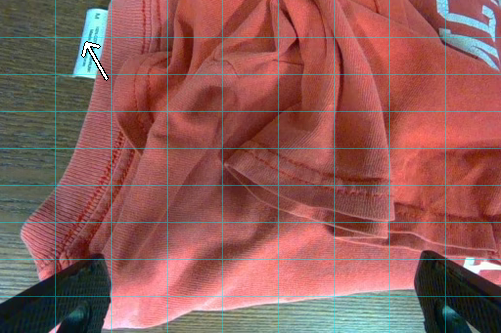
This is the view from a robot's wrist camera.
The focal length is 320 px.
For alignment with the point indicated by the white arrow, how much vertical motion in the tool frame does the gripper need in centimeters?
5.5 cm up
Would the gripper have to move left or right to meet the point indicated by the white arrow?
Left
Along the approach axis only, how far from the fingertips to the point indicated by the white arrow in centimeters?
8.6 cm
